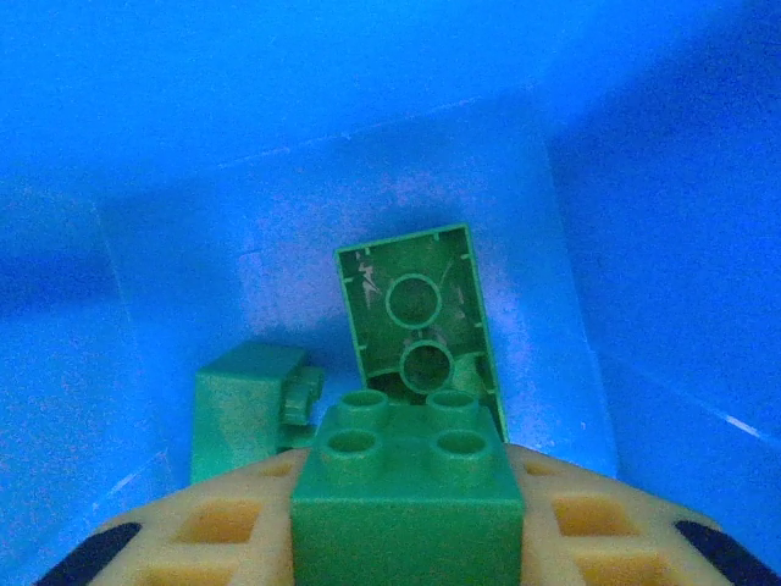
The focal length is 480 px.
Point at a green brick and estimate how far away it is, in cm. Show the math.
Position in the image: (410, 287)
Edge pixels: (357, 357), (487, 331)
Span in the image = sqrt((487 - 357)**2 + (357 - 331)**2) = 133 px
Real span ~ 3.1 cm
Depth = focal length * real span / span in the image = 480 * 3.1 / 133 = 11.2 cm
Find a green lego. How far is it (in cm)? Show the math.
Position in the image: (256, 393)
Edge pixels: (194, 410), (308, 416)
Span in the image = sqrt((308 - 194)**2 + (416 - 410)**2) = 114 px
Real span ~ 2.6 cm
Depth = focal length * real span / span in the image = 480 * 2.6 / 114 = 10.9 cm
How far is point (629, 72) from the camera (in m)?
0.085
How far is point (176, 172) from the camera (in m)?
0.126
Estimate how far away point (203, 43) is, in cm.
7.6
